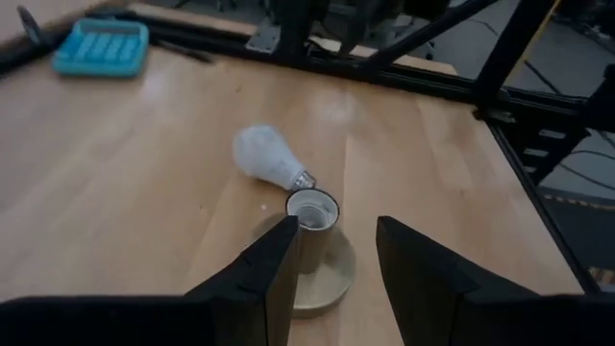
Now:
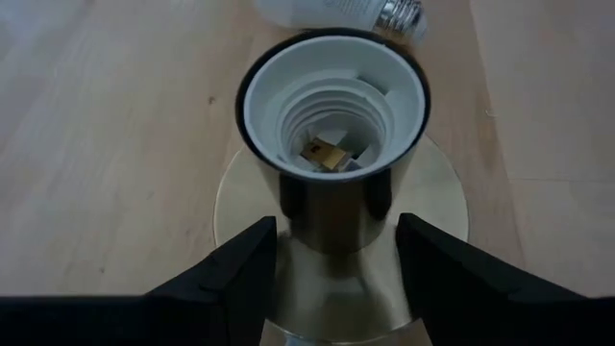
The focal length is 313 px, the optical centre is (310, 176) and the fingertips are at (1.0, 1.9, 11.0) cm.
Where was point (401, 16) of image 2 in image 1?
[306, 183]
